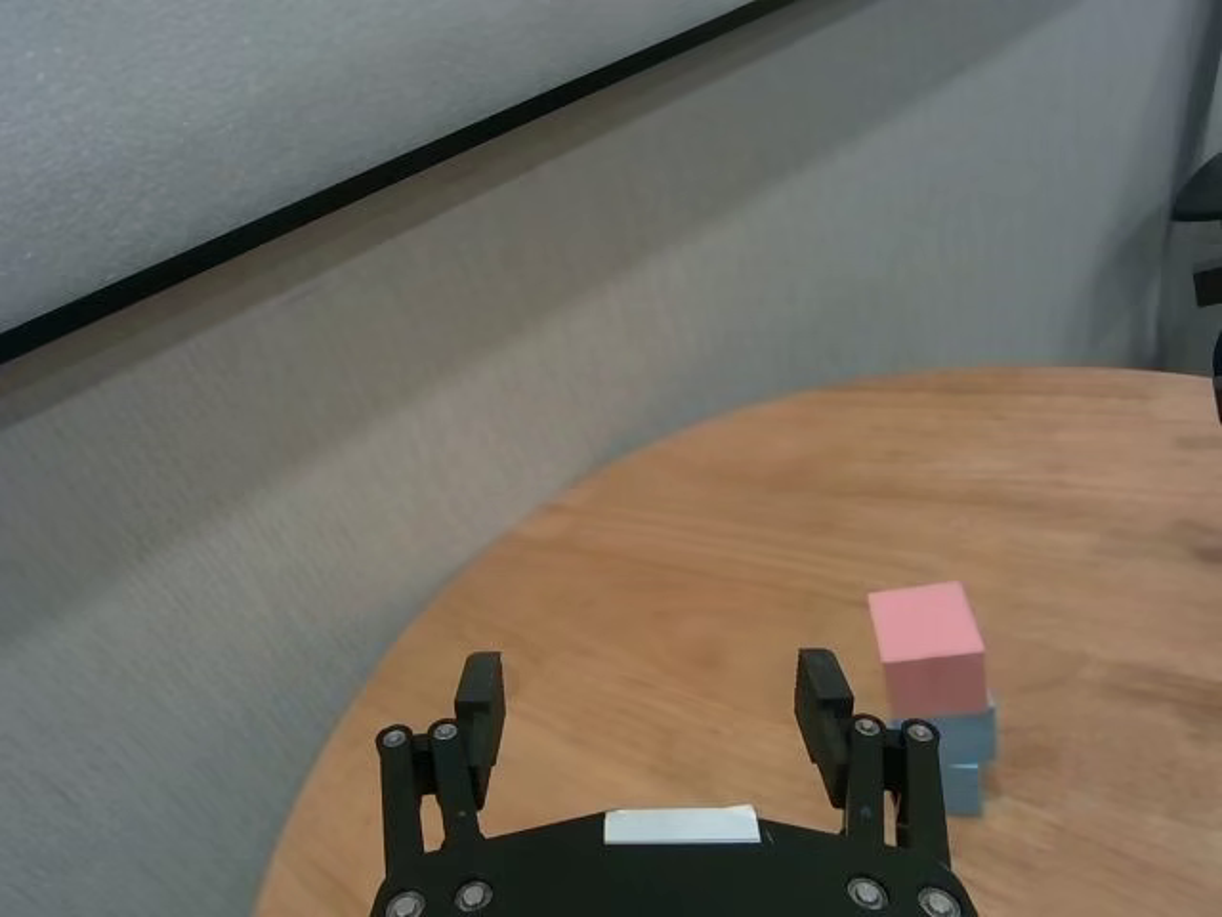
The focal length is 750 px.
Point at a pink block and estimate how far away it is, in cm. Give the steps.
Position in the image: (930, 648)
Edges: (920, 587), (940, 716)
Size in the image = √((940 − 920)² + (716 − 587)²) = 131 px
Actual size ≈ 4.1 cm
Depth = focal length × actual size / size in the image = 750 × 4.1 / 131 = 23.5 cm
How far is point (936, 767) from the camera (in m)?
0.133
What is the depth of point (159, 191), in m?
0.342
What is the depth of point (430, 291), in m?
0.450
